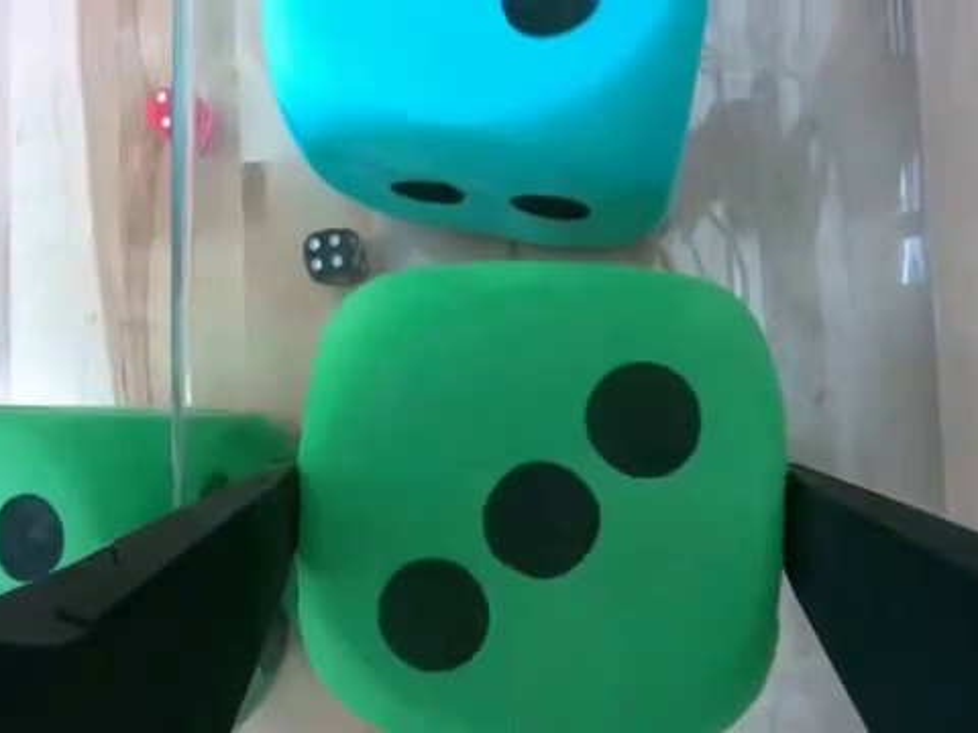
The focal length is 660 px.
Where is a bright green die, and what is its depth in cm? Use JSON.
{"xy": [534, 512], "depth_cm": 10.3}
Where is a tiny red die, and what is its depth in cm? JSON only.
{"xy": [164, 115], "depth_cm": 21.5}
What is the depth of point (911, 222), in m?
0.169
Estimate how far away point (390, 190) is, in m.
0.149
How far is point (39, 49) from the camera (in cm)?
22.7
